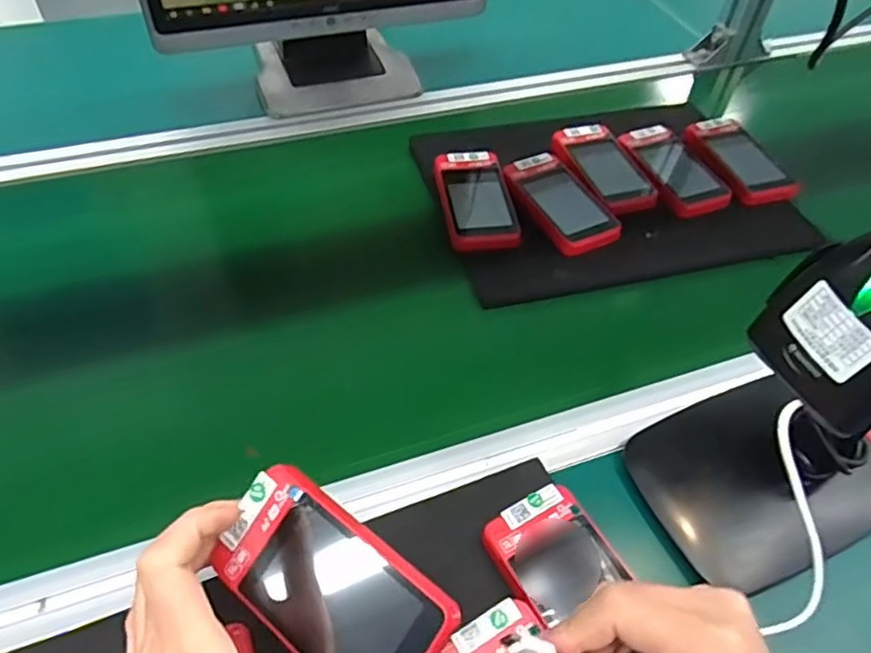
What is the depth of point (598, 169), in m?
0.627
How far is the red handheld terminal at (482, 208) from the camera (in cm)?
60.3
